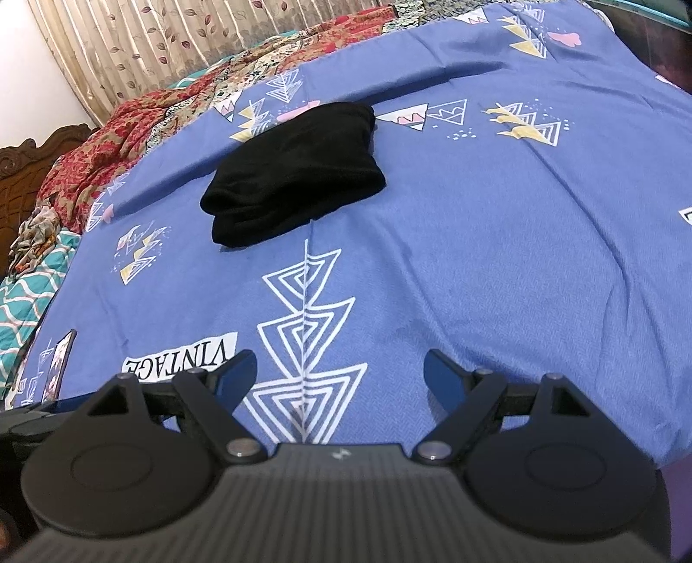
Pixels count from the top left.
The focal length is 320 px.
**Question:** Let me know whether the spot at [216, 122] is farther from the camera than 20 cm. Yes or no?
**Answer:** Yes

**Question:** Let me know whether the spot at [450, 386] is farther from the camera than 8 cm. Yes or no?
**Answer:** Yes

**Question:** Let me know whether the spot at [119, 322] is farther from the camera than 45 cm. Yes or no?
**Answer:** No

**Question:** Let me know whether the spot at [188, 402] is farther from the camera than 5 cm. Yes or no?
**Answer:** Yes

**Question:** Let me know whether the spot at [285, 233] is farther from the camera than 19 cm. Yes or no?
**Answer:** Yes

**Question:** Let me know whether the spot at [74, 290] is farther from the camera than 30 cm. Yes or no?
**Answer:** Yes

